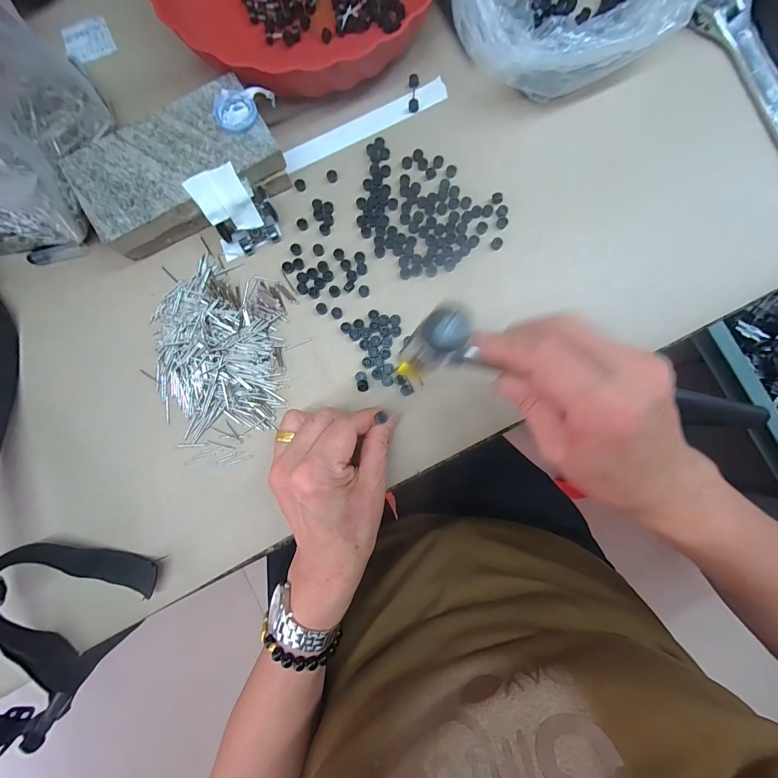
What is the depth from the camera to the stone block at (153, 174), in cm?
27.4
